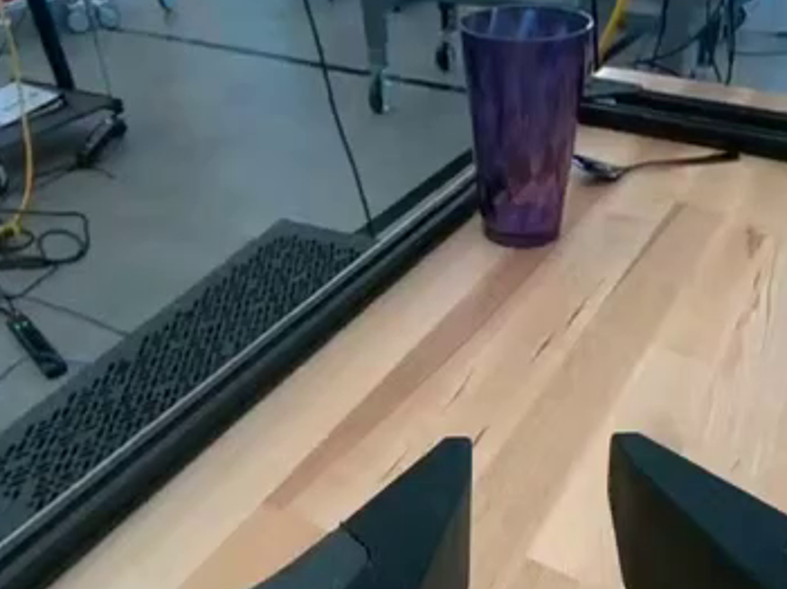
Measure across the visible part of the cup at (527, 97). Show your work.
Physical size: about 17.1 cm
Edges: (527, 7), (527, 246)
Apparent size = 246 - 7 = 239 px
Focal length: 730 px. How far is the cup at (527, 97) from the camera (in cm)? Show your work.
Distance from the camera = focal length * physical size / apparent size = 730 * 17.1 / 239 = 52.2 cm
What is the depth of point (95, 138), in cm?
277.2
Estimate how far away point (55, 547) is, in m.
0.337
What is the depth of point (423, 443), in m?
0.402
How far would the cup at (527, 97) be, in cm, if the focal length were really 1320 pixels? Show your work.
Distance from the camera = focal length * physical size / apparent size = 1320 * 17.1 / 239 = 94.4 cm
